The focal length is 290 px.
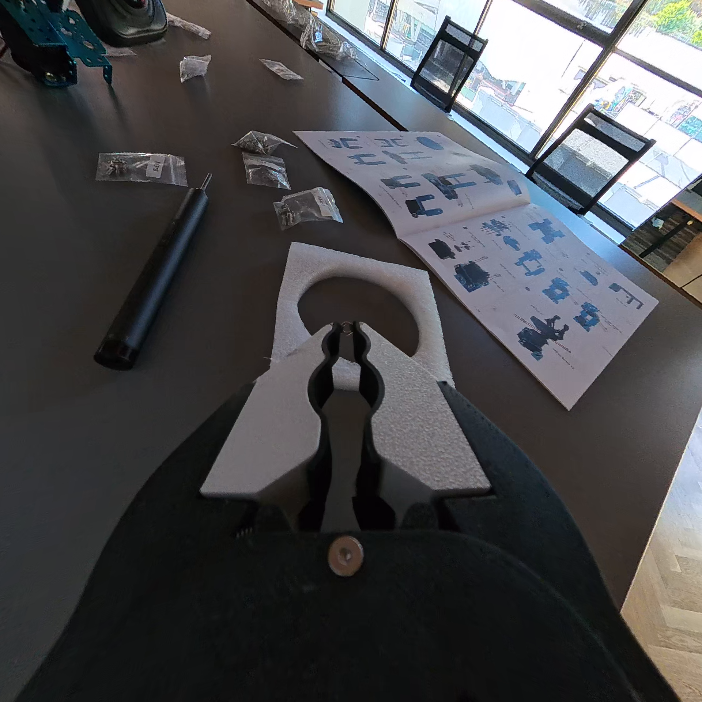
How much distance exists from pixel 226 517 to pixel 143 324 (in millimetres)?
143

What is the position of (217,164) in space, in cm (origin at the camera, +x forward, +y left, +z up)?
(27.9, 12.6, 17.7)

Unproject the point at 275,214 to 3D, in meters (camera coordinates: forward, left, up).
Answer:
(0.261, 0.067, 0.121)

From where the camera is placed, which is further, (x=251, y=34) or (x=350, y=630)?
(x=251, y=34)

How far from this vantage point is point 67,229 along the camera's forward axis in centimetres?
19.4

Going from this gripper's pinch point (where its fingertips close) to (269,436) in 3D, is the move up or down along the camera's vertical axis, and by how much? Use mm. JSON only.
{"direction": "down", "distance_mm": 35}

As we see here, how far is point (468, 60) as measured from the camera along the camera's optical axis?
2096 millimetres

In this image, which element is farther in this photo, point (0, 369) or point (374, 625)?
point (0, 369)

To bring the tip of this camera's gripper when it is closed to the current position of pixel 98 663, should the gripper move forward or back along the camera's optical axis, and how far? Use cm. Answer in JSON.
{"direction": "back", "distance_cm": 11.4}

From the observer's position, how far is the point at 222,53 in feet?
1.422

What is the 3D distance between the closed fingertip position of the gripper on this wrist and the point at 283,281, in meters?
0.077

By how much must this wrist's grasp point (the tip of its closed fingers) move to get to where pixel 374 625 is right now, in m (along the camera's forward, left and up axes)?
(-0.111, -0.005, -0.053)

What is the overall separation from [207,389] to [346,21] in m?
5.821

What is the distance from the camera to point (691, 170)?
7.245 feet

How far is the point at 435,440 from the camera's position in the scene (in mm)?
76

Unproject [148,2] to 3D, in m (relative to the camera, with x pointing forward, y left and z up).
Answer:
(0.179, 0.123, 0.212)

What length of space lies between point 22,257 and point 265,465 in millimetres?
219

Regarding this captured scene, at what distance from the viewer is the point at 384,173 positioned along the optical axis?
1.126ft

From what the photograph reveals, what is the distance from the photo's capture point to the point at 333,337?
0.410ft

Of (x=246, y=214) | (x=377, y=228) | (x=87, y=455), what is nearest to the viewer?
(x=87, y=455)

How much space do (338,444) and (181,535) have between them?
0.369ft

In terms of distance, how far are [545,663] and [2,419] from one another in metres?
0.202

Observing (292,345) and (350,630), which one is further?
(292,345)

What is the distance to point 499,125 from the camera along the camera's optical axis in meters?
3.056

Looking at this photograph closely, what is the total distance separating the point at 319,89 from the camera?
45.9 cm

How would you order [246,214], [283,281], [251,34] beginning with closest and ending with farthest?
[283,281] → [246,214] → [251,34]

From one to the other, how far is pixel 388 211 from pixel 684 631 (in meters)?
2.000
